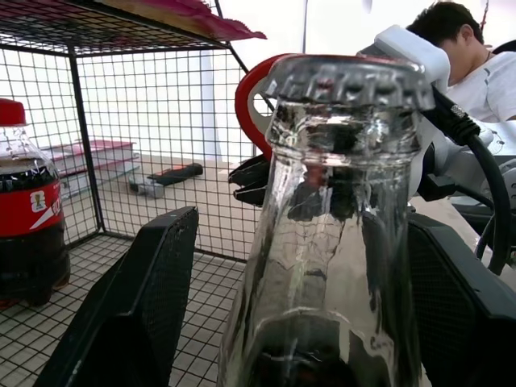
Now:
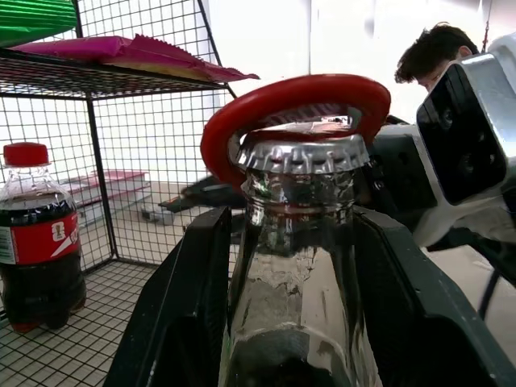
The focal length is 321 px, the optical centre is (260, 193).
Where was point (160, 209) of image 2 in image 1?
[150, 181]
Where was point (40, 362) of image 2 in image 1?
[20, 342]
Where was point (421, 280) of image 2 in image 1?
on the gripper
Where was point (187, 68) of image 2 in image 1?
[188, 16]
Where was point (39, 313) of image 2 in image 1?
[18, 289]
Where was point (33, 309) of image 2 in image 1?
[11, 285]
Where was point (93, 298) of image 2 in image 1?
[78, 274]
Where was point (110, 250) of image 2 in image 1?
[96, 223]
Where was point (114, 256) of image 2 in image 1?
[100, 230]
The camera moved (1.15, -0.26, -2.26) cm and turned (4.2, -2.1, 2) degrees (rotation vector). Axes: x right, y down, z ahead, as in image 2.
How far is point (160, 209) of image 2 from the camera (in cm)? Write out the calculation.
Same point in image 1: (150, 181)
Lens distortion: small
Corrected for the turn = (150, 181) rotated by (-4.2, 2.1, -2) degrees = (163, 208)
Disparity in x = 163 - 160 = 3 px, too small to triangulate
Estimated depth ≈ 56.4 cm
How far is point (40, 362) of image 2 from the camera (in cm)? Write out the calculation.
Same point in image 1: (20, 342)
Lens distortion: small
Corrected for the turn = (20, 342) rotated by (-4.2, 2.1, -2) degrees = (35, 376)
Disparity in y = 376 - 362 = 14 px
Pixels from centre = 376 - 193 = 183 px
Depth = (focal length * move down - pixels from centre * move ahead) / disparity = (321 * (-0.26) - 183 * (-2.26)) / 14 = (-83.46 - (-413.58)) / 14 = 330.12 / 14 = 23.6 cm
